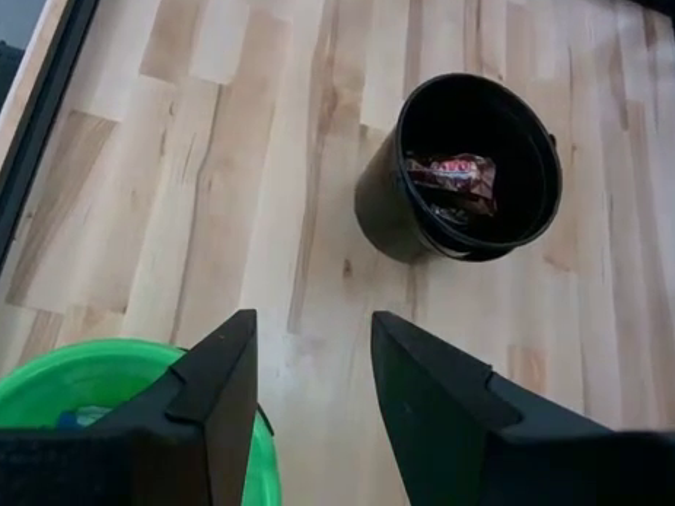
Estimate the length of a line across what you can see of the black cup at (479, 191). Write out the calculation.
True span ≈ 14.1 cm
Endpoints: (388, 136), (544, 230)
Span in the image = sqrt((544 - 388)^2 + (230 - 136)^2) = 182 px
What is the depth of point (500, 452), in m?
0.057
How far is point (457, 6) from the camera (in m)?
0.564
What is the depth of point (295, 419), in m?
0.382
